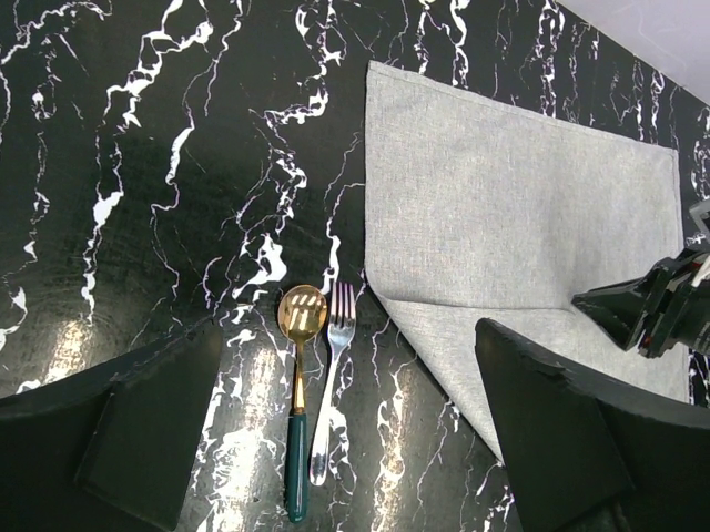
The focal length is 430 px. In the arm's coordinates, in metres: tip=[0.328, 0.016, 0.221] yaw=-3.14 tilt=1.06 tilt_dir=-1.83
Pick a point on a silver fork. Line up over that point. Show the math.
Silver fork: at (341, 324)
Where the gripper would land: (239, 326)
Error right in the picture ≈ 0.083 m
Error up in the picture ≈ 0.004 m
Picture right, in the arm's axes = (cos(yaw), sin(yaw)) = (cos(-3.14), sin(-3.14)) = (-1.000, -0.002)
Picture up, in the arm's axes = (-sin(yaw), cos(yaw)) = (0.002, -1.000)
Move = error right × picture right + error up × picture up = 0.083 × (-1.000, -0.002) + 0.004 × (0.002, -1.000) = (-0.083, -0.004) m
Goal = tip + move = (0.328, 0.016) + (-0.083, -0.004) = (0.245, 0.012) m
Distance to move = √((-0.083)² + (-0.004)²) = 0.083 m
Lined up to begin with (within 0.02 m)? 0.083 ≥ 0.02, so no
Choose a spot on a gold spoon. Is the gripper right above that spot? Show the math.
Gold spoon: at (304, 307)
Where the gripper would land: (239, 326)
Error right in the picture ≈ 0.046 m
Error up in the picture ≈ 0.016 m
Picture right, in the arm's axes = (cos(yaw), sin(yaw)) = (cos(-3.14), sin(-3.14)) = (-1.000, -0.002)
Picture up, in the arm's axes = (-sin(yaw), cos(yaw)) = (0.002, -1.000)
Move = error right × picture right + error up × picture up = 0.046 × (-1.000, -0.002) + 0.016 × (0.002, -1.000) = (-0.046, -0.016) m
Goal = tip + move = (0.328, 0.016) + (-0.046, -0.016) = (0.282, 0.000) m
Distance to move = √((-0.046)² + (-0.016)²) = 0.049 m
Lined up (within 0.02 m)? 0.049 ≥ 0.02, so no
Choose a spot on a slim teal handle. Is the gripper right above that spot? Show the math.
Slim teal handle: at (296, 454)
Where the gripper would land: (239, 326)
Error right in the picture ≈ 0.049 m
Error up in the picture ≈ -0.100 m
Picture right, in the arm's axes = (cos(yaw), sin(yaw)) = (cos(-3.14), sin(-3.14)) = (-1.000, -0.002)
Picture up, in the arm's axes = (-sin(yaw), cos(yaw)) = (0.002, -1.000)
Move = error right × picture right + error up × picture up = 0.049 × (-1.000, -0.002) + (-0.100) × (0.002, -1.000) = (-0.049, 0.100) m
Goal = tip + move = (0.328, 0.016) + (-0.049, 0.100) = (0.279, 0.116) m
Distance to move = √((-0.049)² + 0.100²) = 0.111 m
Lined up (within 0.02 m)? 0.111 ≥ 0.02, so no
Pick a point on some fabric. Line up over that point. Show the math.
Fabric: at (506, 210)
Where the gripper would land: (239, 326)
Error right in the picture ≈ 0.275 m
Error up in the picture ≈ 0.130 m
Picture right, in the arm's axes = (cos(yaw), sin(yaw)) = (cos(-3.14), sin(-3.14)) = (-1.000, -0.002)
Picture up, in the arm's axes = (-sin(yaw), cos(yaw)) = (0.002, -1.000)
Move = error right × picture right + error up × picture up = 0.275 × (-1.000, -0.002) + 0.130 × (0.002, -1.000) = (-0.275, -0.131) m
Goal = tip + move = (0.328, 0.016) + (-0.275, -0.131) = (0.053, -0.115) m
Distance to move = √((-0.275)² + (-0.131)²) = 0.305 m
Lined up to begin with (within 0.02 m)? 0.305 ≥ 0.02, so no
